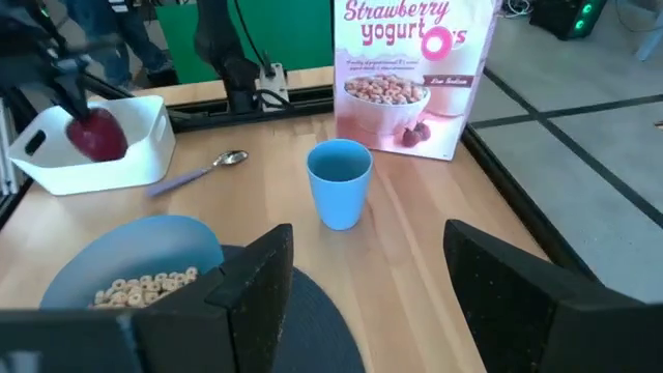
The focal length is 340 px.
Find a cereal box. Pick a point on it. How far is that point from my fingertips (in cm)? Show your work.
Where the fingertips would meet: at (362, 243), depth ≈ 10.9 cm
Cereal box: at (411, 76), depth ≈ 46.9 cm
Ahead = object depth - fingertip depth = 46.9 - 10.9 = 36.0 cm
Right of the fingertips ≈ 10.4 cm
Down from the fingertips ≈ -17.2 cm
Straight-line distance = sqrt(ahead^2 + right^2 + down^2) = sqrt(36.0^2 + 10.4^2 + (-17.2)^2) = 41.2 cm
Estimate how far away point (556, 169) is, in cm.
176.1
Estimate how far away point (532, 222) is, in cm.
43.1
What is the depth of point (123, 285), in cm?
38.0
